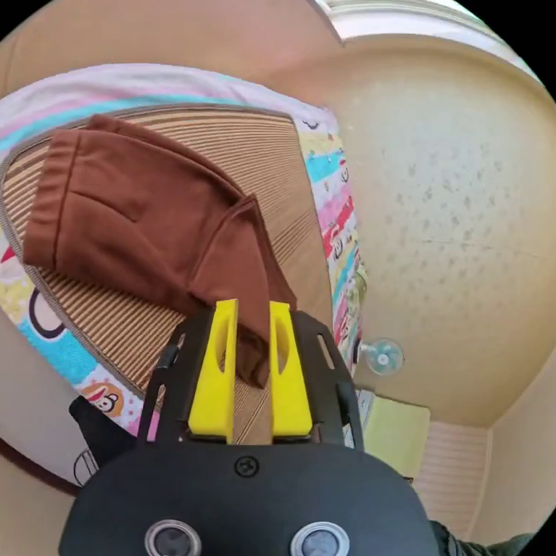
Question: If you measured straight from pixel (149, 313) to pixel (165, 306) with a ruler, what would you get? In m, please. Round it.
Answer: Looks like 0.03m.

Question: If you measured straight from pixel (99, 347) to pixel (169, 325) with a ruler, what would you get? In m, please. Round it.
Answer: Looks like 0.11m.

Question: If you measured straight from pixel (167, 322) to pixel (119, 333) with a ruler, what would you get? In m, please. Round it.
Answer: Looks like 0.08m.

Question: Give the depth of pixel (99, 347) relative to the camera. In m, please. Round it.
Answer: Around 0.19m.

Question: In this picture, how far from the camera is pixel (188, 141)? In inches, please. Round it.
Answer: About 13in from the camera.

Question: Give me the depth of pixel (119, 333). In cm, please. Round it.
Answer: Its depth is about 21cm.

